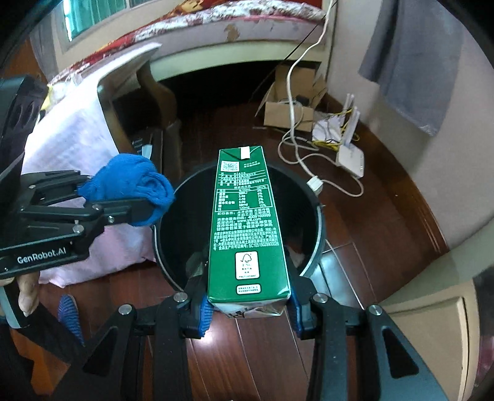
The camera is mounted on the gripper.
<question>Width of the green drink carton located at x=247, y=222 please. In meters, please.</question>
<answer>around 0.038 m</answer>
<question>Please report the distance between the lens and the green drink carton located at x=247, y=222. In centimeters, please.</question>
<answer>around 10.5 cm</answer>
